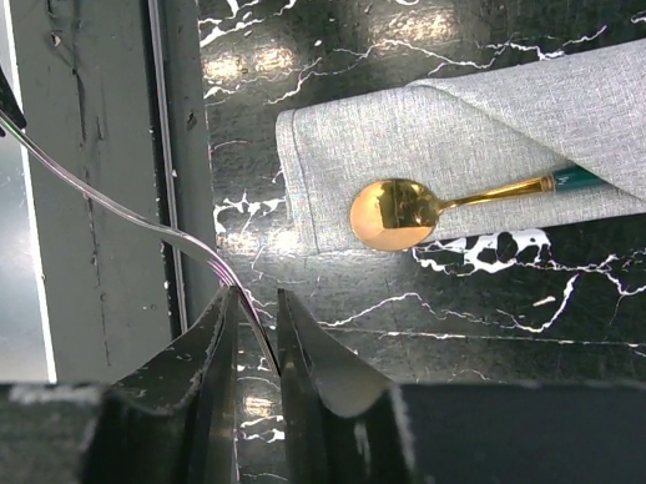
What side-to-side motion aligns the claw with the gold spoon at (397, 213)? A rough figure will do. 7 cm to the right
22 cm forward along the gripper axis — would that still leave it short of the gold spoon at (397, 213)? No
